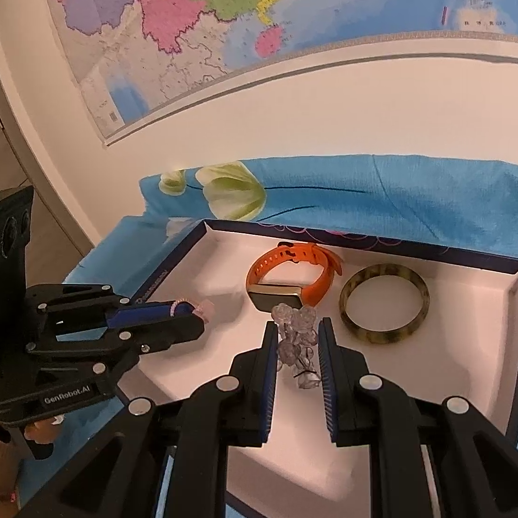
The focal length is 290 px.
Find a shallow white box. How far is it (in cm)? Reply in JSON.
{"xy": [300, 486], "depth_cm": 11.8}
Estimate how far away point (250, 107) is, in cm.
28.4
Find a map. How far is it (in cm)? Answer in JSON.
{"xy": [148, 51], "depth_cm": 27.2}
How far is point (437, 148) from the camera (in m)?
0.217
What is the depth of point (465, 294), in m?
0.168
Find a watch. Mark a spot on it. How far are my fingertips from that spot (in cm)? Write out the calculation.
Where the fingertips would meet: at (298, 338), depth: about 12.9 cm
Watch: at (264, 295), depth: about 19.8 cm
Ahead = object depth - fingertip depth = 19.8 - 12.9 = 6.9 cm
Right of the fingertips: about -2.3 cm
Down from the fingertips: about -1.1 cm
Straight-line distance = sqrt(ahead^2 + right^2 + down^2) = sqrt(6.9^2 + (-2.3)^2 + (-1.1)^2) = 7.4 cm
